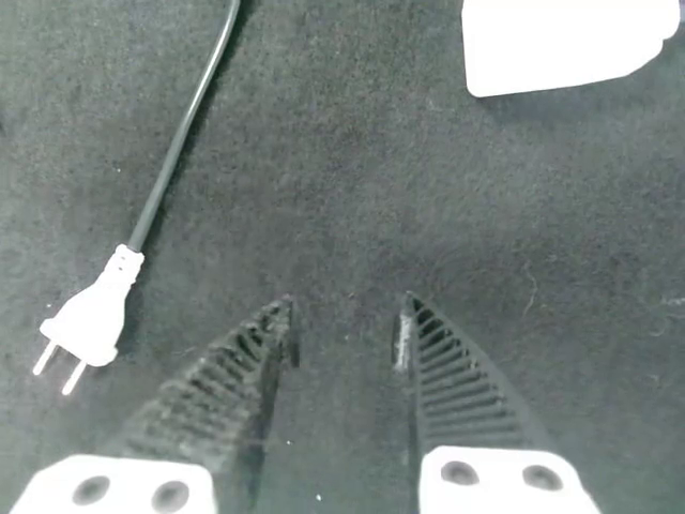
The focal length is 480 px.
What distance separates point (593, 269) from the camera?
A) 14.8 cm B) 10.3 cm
A)

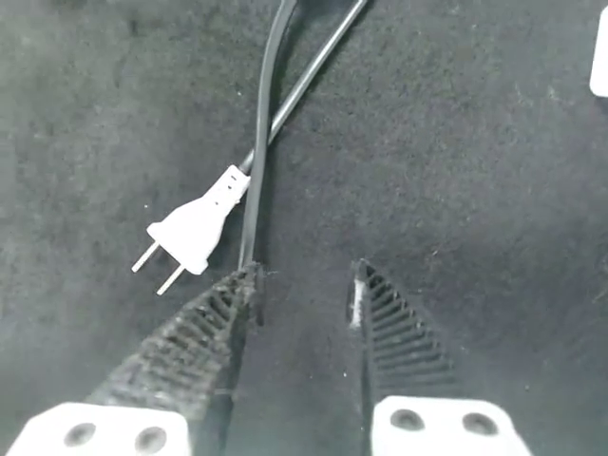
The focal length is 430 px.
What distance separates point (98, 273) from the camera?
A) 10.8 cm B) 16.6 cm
B)

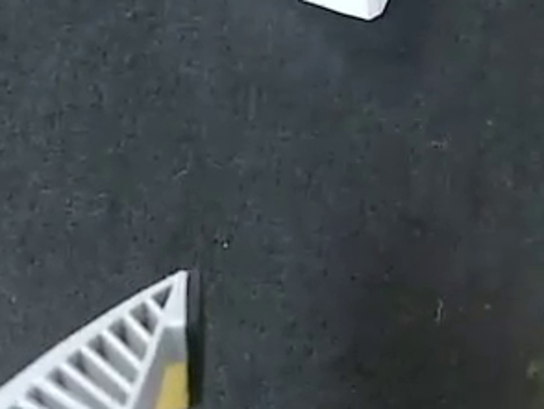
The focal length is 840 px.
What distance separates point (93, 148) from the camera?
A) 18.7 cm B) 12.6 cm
A)

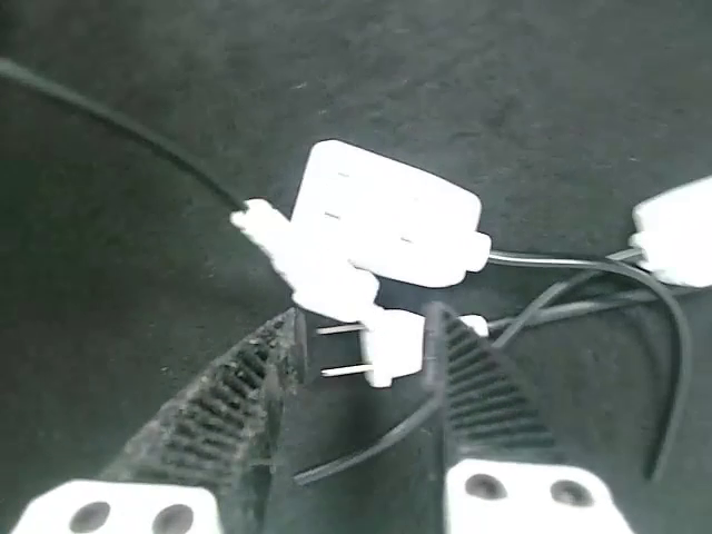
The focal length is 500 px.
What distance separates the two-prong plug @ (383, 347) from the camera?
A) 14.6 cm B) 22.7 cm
A)

